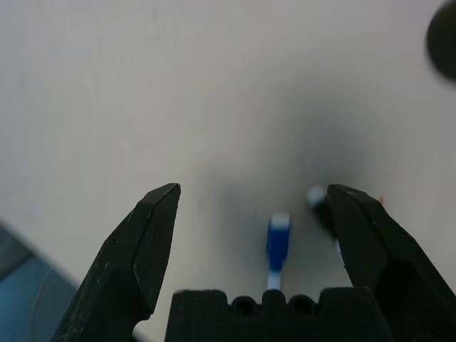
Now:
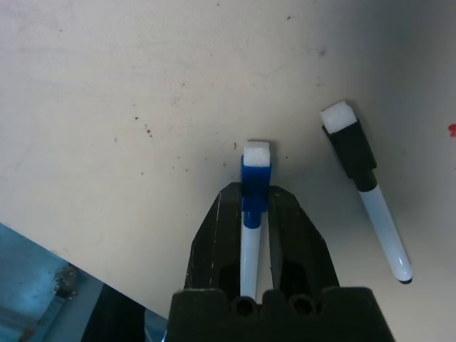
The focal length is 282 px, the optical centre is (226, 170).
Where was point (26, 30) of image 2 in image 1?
[137, 152]
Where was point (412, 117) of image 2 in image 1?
hidden
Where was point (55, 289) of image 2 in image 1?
out of view
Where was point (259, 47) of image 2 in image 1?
[266, 162]
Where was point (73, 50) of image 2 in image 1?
[161, 162]
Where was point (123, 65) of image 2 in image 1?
[189, 170]
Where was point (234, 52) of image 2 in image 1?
[253, 164]
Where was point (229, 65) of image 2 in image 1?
[250, 171]
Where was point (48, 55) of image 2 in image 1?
[146, 164]
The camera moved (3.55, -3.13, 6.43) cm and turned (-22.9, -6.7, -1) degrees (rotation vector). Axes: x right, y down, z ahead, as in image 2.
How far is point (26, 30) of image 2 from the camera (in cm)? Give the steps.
Same point in image 1: (137, 152)
Lens distortion: too large to triangulate
Estimated depth: about 9.7 cm
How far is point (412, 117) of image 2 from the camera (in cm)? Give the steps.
Same point in image 1: hidden, so can't triangulate
Estimated depth: about 10.8 cm
